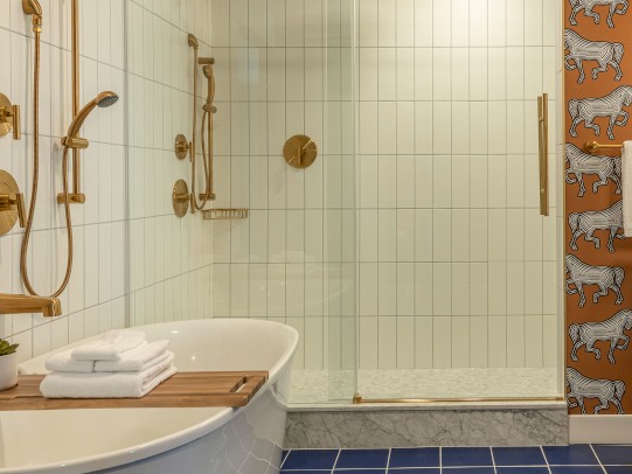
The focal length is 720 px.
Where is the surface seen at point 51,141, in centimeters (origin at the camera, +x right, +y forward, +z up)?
(-85, 257, 32)

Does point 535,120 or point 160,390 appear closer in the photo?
point 160,390

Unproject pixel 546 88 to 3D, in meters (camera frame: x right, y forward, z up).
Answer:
(1.04, 3.11, 0.68)

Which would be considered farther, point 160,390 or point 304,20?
point 304,20

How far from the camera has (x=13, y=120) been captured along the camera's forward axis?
7.65 feet

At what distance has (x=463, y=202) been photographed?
337 centimetres

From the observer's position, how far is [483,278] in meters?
3.39

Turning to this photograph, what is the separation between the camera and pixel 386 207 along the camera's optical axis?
10.5ft

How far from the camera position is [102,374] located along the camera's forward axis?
1.92 meters

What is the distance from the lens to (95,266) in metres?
2.86

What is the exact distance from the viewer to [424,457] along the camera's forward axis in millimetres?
2935

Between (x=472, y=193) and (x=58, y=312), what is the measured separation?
189cm

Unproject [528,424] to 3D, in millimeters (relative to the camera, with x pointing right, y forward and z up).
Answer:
(906, 2960, -800)

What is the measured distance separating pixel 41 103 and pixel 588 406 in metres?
2.39

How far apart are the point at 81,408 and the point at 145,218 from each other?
1.44 m

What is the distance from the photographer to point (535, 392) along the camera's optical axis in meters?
3.04

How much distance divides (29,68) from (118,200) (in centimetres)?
72

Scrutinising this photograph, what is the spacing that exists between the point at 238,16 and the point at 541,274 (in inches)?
70.9

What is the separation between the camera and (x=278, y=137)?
314cm

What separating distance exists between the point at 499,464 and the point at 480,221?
44.8 inches
